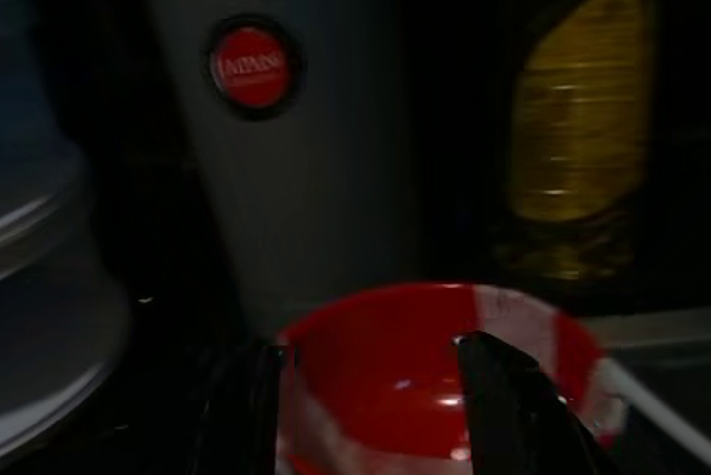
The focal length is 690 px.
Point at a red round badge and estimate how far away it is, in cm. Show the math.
Position in the image: (250, 63)
Opposite edges: (244, 27), (258, 109)
Size in pixels = sqrt((258 - 244)**2 + (109 - 27)**2) = 83 px
Real size ~ 3.7 cm
Depth = focal length * real size / size in pixels = 690 * 3.7 / 83 = 30.8 cm
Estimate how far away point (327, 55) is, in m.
0.310
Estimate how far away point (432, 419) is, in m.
0.296
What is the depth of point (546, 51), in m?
0.378
